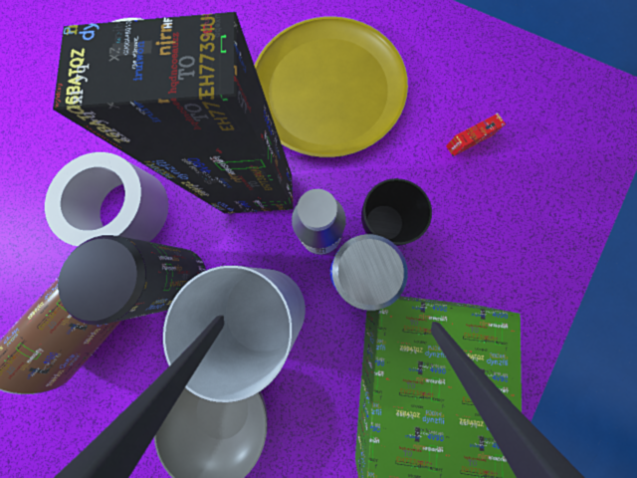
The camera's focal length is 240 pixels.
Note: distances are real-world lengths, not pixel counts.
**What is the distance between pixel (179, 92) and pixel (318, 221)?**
108 mm

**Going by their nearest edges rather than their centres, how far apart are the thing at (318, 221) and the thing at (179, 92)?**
25 mm

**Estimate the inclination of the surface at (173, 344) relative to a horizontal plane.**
90 degrees

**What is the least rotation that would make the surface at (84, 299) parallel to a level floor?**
0 degrees

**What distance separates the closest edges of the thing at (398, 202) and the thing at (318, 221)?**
22 mm

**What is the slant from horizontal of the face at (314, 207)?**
0 degrees

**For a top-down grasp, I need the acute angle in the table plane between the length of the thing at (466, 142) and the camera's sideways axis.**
28 degrees

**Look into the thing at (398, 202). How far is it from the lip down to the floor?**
56 mm

